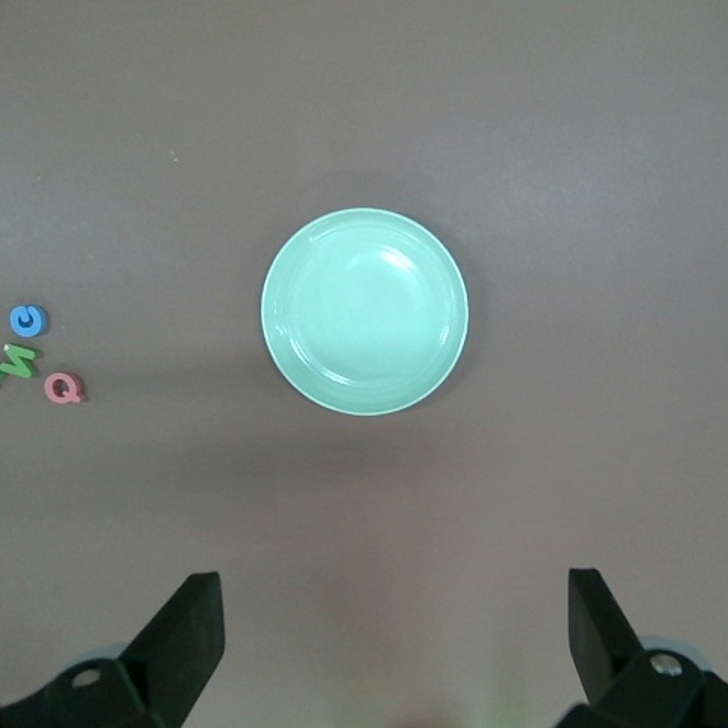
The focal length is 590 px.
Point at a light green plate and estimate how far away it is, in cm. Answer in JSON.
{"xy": [364, 296], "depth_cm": 57.7}
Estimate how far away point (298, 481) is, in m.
0.615
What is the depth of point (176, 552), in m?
0.629
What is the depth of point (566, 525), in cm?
62.1
